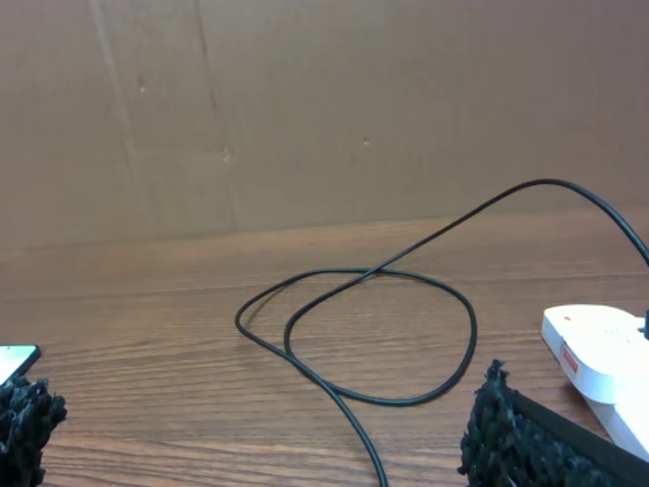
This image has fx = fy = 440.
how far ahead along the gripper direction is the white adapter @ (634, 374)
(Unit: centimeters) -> 13
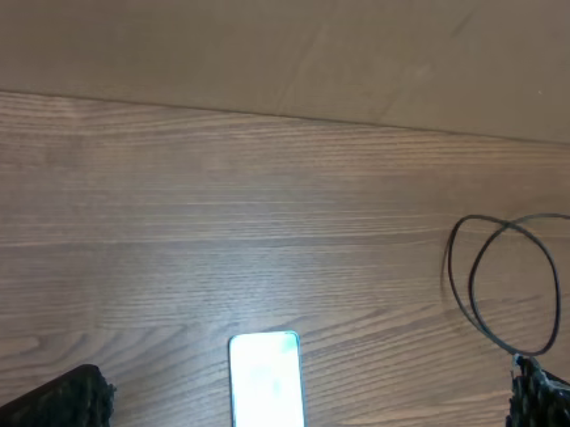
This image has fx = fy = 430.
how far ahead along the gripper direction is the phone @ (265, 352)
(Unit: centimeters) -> 28
